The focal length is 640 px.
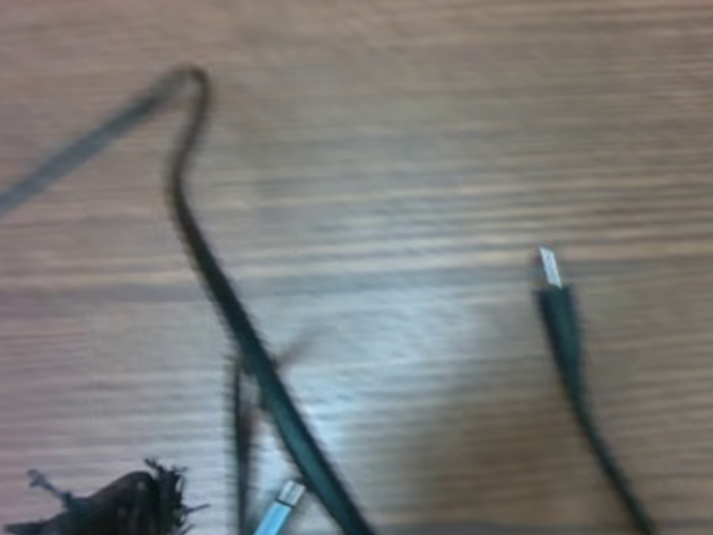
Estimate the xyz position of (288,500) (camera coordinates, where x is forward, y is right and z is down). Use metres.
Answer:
(0.216, -0.022, 0.078)

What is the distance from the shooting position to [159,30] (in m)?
0.254

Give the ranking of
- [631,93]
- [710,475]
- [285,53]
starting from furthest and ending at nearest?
[285,53] → [631,93] → [710,475]

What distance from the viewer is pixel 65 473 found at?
22.9 centimetres

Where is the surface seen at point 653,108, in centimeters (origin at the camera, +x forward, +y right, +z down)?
(22.3, 11.0, -5.9)

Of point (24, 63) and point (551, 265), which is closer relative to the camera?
point (551, 265)

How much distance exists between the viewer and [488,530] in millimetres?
206

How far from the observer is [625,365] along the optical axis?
0.209 meters

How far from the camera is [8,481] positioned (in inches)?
9.08

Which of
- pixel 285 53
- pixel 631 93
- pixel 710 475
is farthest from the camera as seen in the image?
pixel 285 53

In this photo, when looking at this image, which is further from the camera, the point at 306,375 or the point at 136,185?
the point at 136,185

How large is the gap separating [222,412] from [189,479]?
2.4cm

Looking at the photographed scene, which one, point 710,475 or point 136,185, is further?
point 136,185

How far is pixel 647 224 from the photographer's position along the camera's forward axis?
0.216 metres

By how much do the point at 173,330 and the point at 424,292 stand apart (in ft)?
0.288

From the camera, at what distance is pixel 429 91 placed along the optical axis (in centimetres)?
23.6

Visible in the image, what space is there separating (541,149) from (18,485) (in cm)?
21.3

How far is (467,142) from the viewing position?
0.230 metres

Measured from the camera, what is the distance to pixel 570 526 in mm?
202

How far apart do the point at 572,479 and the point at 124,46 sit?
22.6 centimetres

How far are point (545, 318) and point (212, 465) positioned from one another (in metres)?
0.124

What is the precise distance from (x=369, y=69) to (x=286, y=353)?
108 millimetres

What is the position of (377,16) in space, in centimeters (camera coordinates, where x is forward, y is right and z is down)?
(24.3, 0.9, -9.5)
